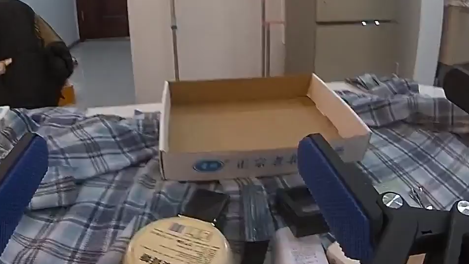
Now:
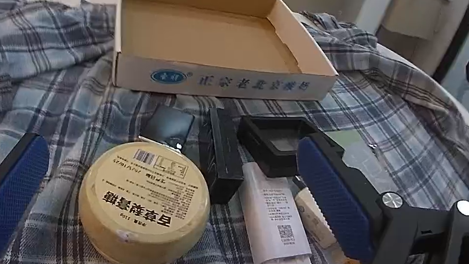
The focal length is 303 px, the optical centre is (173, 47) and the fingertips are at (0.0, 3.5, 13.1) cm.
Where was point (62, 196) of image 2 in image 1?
out of view
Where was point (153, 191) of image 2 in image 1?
[181, 252]
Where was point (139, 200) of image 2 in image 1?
[168, 259]
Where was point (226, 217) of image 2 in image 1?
out of view
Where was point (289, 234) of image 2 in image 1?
out of view
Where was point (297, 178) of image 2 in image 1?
[329, 234]
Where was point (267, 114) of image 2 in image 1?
[301, 183]
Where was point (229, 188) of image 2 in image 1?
[260, 251]
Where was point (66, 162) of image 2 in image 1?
[119, 239]
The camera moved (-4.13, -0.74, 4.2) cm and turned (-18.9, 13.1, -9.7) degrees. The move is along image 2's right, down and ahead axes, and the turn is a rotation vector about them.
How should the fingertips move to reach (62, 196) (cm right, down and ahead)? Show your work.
In image 1: out of view, so can't triangulate
Depth by eye ≈ 16.3 cm
Right of the camera ≈ -6.9 cm
Down from the camera ≈ 9.3 cm
Offset = (right, down, depth) − fingertips = (-6.9, 9.3, 16.3) − (0.0, 3.5, 13.1) = (-6.9, 5.8, 3.2) cm
Is that point where the fingertips would close? no
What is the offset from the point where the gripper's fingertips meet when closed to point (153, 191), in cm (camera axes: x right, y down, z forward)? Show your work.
In image 1: (181, 252)
Lens distortion: too large to triangulate
Depth by eye ≈ 14.3 cm
Right of the camera ≈ -1.0 cm
Down from the camera ≈ 7.4 cm
Offset = (right, down, depth) − fingertips = (-1.0, 7.4, 14.3) − (0.0, 3.5, 13.1) = (-1.0, 3.9, 1.2) cm
Is that point where the fingertips would close? no
